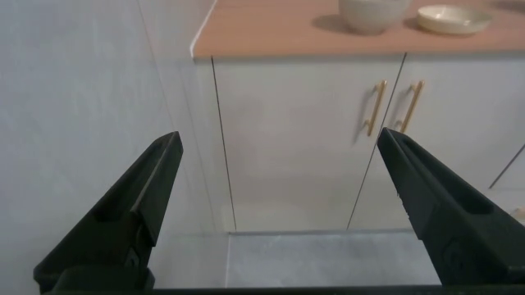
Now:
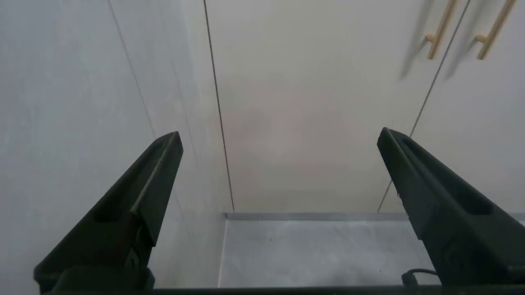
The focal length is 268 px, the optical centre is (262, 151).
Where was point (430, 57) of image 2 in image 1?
[368, 135]
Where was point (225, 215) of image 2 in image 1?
[228, 232]
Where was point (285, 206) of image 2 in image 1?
[276, 226]
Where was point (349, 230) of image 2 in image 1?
[327, 242]
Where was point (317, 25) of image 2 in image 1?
[291, 118]
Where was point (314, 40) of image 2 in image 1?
[290, 126]
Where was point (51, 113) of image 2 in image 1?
[165, 225]
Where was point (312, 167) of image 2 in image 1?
[294, 200]
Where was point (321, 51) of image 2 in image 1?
[295, 132]
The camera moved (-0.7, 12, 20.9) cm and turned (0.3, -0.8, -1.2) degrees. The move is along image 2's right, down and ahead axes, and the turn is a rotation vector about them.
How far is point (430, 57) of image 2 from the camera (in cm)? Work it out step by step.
In image 1: (368, 135)
Lens distortion: small
Without the rotation = (368, 135) rotated by (-0.3, 0.8, 1.2) degrees = (373, 139)
Parallax in y = 139 - 57 = 82 px
Pixels from centre = 139 - 151 = -12 px
Depth = (focal length · move down - pixels from centre · move ahead) / parallax = (268 · 12 - (-12) · 20.9) / 82 = (3216 - (-250.8)) / 82 = 3466.8 / 82 = 42.3 cm
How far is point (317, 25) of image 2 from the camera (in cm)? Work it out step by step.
In image 1: (291, 118)
Lens distortion: small
Without the rotation = (291, 118) rotated by (-0.3, 0.8, 1.2) degrees = (295, 120)
Parallax in y = 120 - 25 = 95 px
Pixels from centre = 120 - 151 = -31 px
Depth = (focal length · move down - pixels from centre · move ahead) / parallax = (268 · 12 - (-31) · 20.9) / 95 = (3216 - (-647.9)) / 95 = 3863.9 / 95 = 40.7 cm
